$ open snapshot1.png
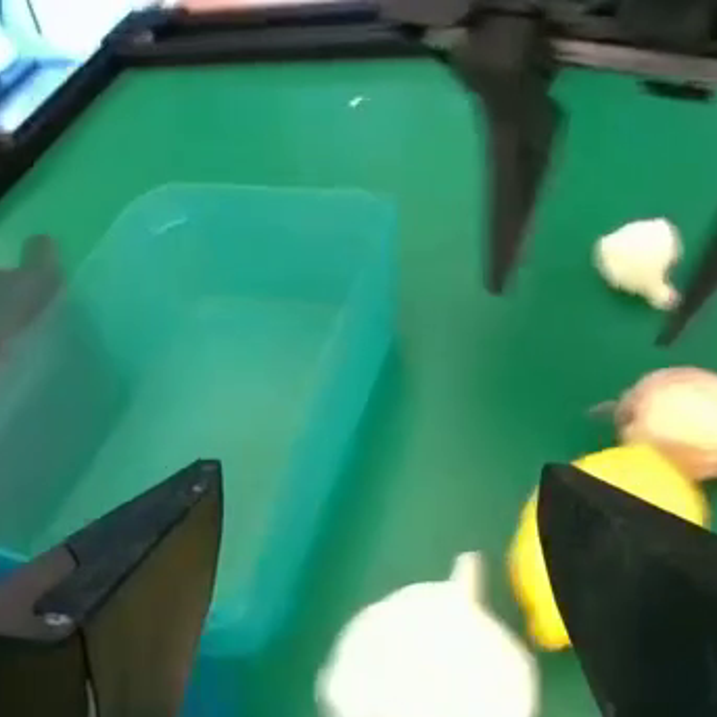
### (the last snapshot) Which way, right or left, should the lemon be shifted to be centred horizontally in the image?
left

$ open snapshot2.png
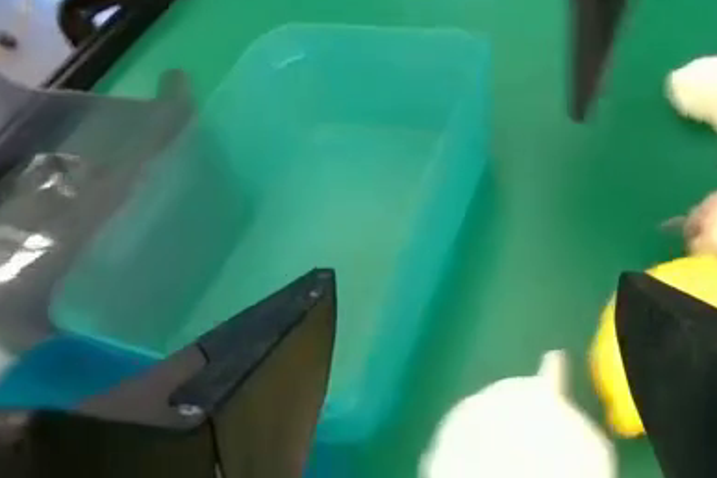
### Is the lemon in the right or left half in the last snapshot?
right

